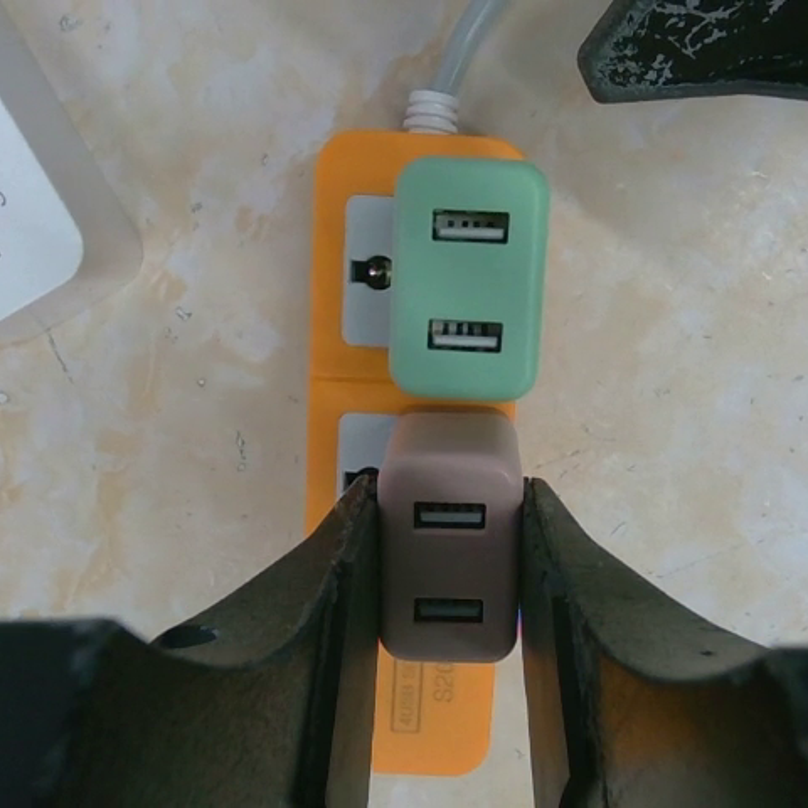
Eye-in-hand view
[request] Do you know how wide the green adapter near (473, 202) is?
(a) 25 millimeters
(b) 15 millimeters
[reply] a
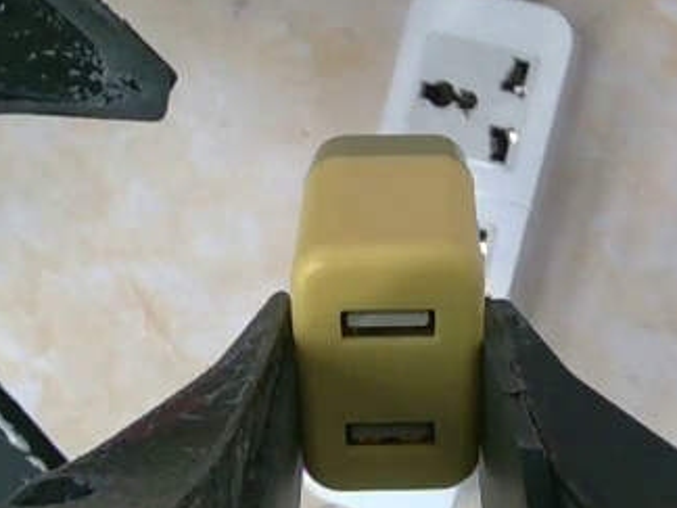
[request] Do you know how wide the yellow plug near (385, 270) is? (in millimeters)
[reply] 25 millimeters
